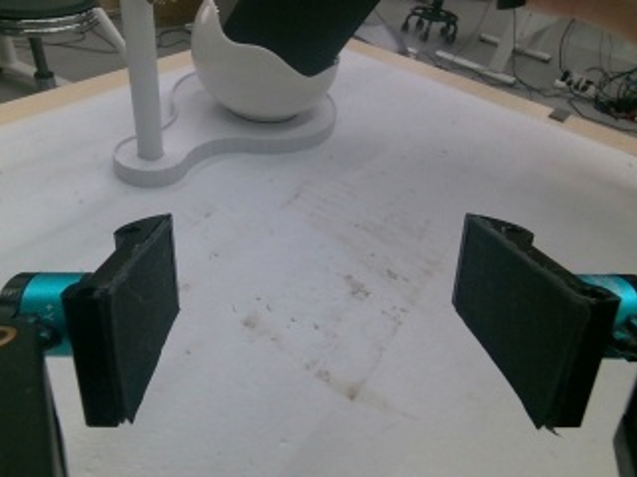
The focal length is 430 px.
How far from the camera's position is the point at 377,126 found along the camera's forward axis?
1.535 feet

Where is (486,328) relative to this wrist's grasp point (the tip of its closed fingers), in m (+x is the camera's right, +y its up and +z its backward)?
(0.039, -0.013, 0.013)

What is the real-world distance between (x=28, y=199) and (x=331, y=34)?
256 millimetres

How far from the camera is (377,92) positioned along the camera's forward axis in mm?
535

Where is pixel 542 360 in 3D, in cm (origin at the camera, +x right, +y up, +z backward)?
(4.1, -2.2, -8.3)

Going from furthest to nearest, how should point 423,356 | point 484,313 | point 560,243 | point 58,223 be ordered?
point 560,243 → point 58,223 → point 423,356 → point 484,313

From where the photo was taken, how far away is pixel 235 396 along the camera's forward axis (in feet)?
0.705

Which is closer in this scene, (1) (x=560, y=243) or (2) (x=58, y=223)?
(2) (x=58, y=223)

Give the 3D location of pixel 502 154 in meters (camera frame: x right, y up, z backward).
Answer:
(0.191, 0.089, -0.470)

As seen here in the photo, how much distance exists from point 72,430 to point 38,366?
0.166 meters

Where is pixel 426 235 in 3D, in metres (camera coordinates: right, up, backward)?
(0.083, 0.002, -0.343)

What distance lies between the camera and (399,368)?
247 mm

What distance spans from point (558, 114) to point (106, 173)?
0.588 meters

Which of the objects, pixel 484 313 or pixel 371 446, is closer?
pixel 484 313

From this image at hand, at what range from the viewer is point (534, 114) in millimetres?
604

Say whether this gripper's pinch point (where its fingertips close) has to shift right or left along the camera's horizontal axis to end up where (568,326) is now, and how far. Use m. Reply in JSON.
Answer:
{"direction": "right", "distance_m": 0.043}

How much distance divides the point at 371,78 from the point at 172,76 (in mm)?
254

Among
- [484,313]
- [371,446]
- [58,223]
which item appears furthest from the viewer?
[58,223]

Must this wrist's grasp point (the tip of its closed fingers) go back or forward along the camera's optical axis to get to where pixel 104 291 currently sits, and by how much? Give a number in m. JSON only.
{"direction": "back", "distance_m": 0.046}

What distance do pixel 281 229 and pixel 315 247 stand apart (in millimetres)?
29

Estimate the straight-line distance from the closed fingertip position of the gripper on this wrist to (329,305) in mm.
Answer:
162

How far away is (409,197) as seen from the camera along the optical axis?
0.377 metres

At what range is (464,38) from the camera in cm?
300.2

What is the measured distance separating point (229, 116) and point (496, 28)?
3258 millimetres

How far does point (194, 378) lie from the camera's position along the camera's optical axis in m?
0.217

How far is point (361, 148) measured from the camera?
426 millimetres

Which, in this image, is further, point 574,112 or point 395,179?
point 574,112
